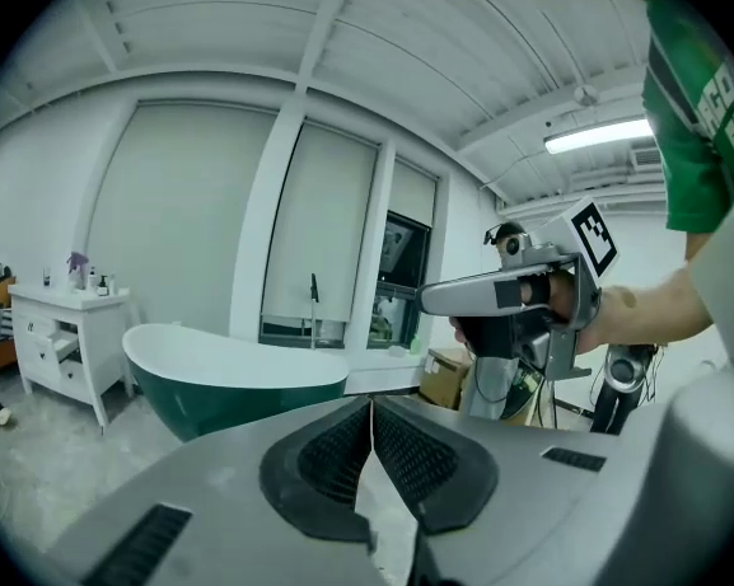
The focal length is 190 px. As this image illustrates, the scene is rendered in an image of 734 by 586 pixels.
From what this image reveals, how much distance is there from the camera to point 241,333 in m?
1.239

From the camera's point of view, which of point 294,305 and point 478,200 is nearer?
point 294,305

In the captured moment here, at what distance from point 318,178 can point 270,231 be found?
70.5 cm

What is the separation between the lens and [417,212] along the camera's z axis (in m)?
2.074

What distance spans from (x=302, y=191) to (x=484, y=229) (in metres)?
2.266

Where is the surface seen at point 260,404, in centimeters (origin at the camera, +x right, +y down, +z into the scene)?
(-48.0, 49.6, 71.3)

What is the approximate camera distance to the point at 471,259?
7.227 feet

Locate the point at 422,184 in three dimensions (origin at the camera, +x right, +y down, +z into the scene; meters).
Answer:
(0.661, -1.293, 2.088)

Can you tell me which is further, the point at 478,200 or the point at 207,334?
the point at 478,200

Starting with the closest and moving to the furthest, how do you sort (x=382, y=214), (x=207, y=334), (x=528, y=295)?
(x=528, y=295) < (x=207, y=334) < (x=382, y=214)

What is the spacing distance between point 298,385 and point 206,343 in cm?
74.4

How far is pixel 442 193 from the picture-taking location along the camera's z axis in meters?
2.090

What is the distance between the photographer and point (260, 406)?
2.343 ft

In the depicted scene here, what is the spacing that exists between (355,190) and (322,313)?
3.995ft

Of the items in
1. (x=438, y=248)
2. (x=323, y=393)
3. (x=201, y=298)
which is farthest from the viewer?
(x=438, y=248)

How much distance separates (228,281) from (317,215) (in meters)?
0.927

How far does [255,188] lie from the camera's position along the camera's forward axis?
1.219m

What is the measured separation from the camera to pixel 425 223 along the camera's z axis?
2.130 m

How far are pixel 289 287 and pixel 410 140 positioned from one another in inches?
76.07

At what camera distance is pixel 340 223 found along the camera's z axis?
5.598 ft

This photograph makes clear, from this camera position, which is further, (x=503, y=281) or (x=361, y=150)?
(x=361, y=150)

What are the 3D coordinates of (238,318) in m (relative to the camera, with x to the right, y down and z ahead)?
(-0.930, 0.176, 1.231)

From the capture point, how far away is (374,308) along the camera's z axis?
6.745 feet
